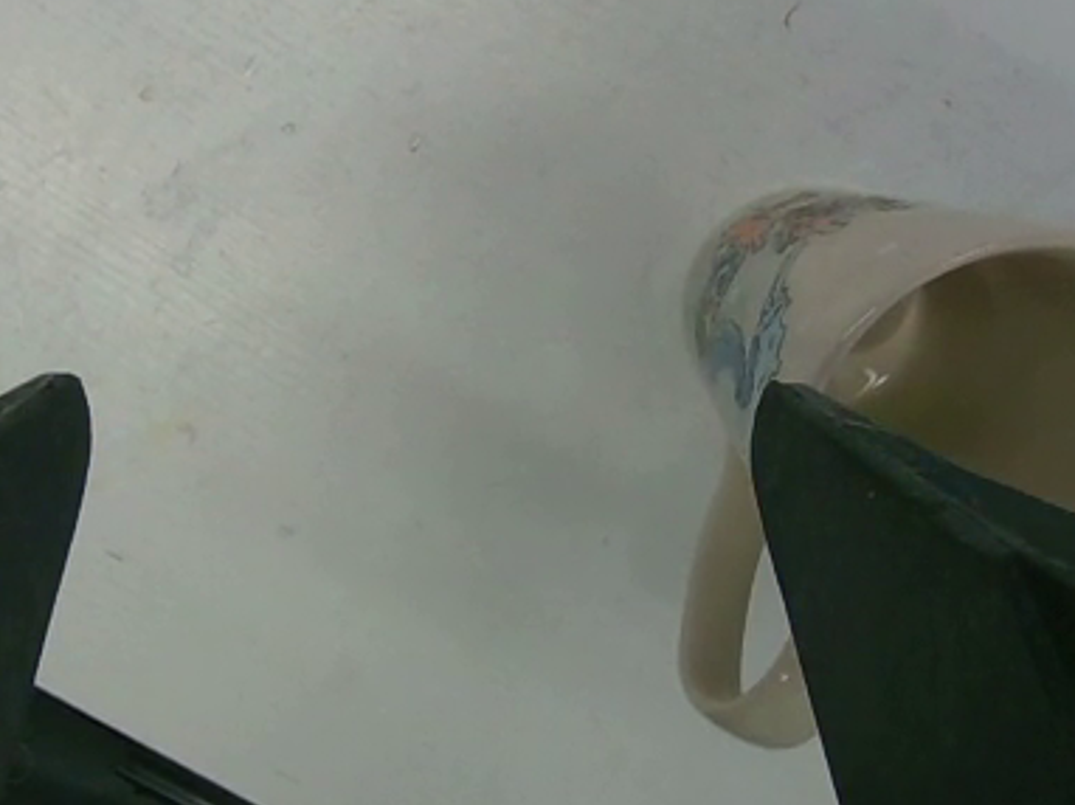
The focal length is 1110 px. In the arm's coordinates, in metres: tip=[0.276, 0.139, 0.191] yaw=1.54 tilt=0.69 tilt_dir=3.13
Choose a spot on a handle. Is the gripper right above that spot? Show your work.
Handle: pixel (769, 713)
Going straight down, the gripper lands at: (436, 216)
Gap right in the image ≈ 0.074 m
Gap up in the image ≈ -0.092 m
Image right, in the arm's axes = (cos(yaw), sin(yaw)) = (cos(1.54), sin(1.54)) = (0.031, 1.000)
Image up, in the arm's axes = (-sin(yaw), cos(yaw)) = (-1.000, 0.031)
Move = gap right × image right + gap up × image up = 0.074 × (0.031, 1.000) + (-0.092) × (-1.000, 0.031) = (0.094, 0.071) m
New position = tip + move = (0.276, 0.139) + (0.094, 0.071) = (0.370, 0.210) m
Length of the move = √(0.094² + 0.071²) = 0.118 m
Lined up (within 0.02 m)? 0.118 ≥ 0.02, so no
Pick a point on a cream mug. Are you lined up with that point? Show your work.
Cream mug: pixel (1056, 361)
Going straight down, the gripper lands at: (436, 216)
Gap right in the image ≈ 0.149 m
Gap up in the image ≈ -0.022 m
Image right, in the arm's axes = (cos(yaw), sin(yaw)) = (cos(1.54), sin(1.54)) = (0.031, 1.000)
Image up, in the arm's axes = (-sin(yaw), cos(yaw)) = (-1.000, 0.031)
Move = gap right × image right + gap up × image up = 0.149 × (0.031, 1.000) + (-0.022) × (-1.000, 0.031) = (0.027, 0.148) m
New position = tip + move = (0.276, 0.139) + (0.027, 0.148) = (0.303, 0.287) m
Length of the move = √(0.027² + 0.148²) = 0.150 m
Lined up (within 0.02 m)? 0.150 ≥ 0.02, so no
